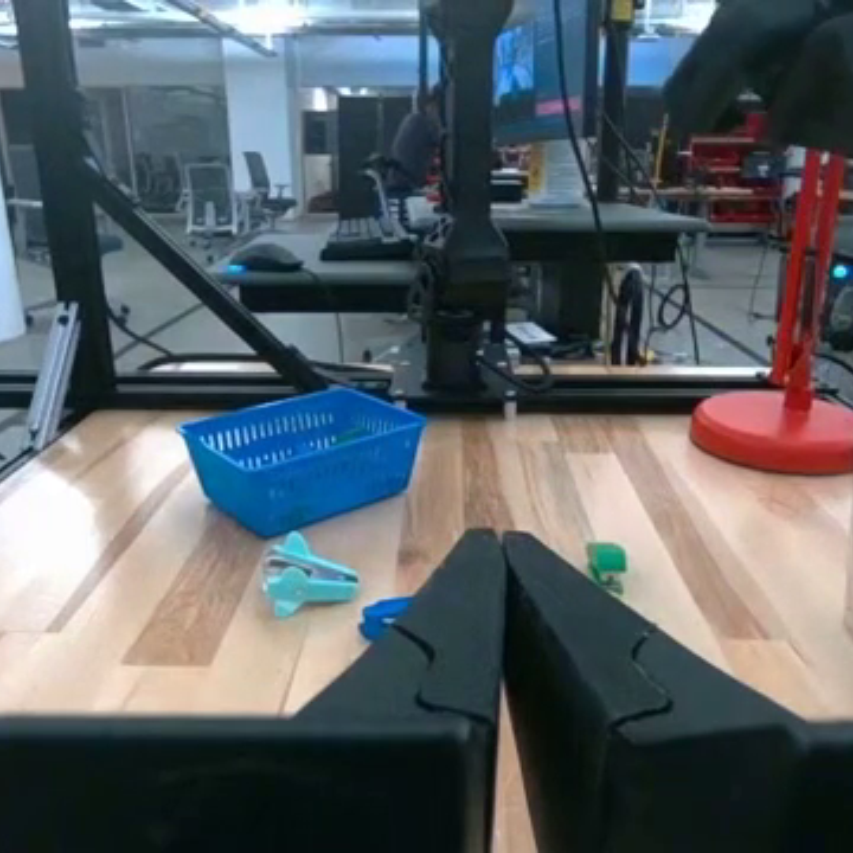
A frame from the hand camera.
- The blue basket — how wide is it in reality?
- 0.158 metres
- I need the actual distance from the teal staple remover at (309, 579) to the blue basket at (302, 458), not the on-screen one.
- 0.095 metres
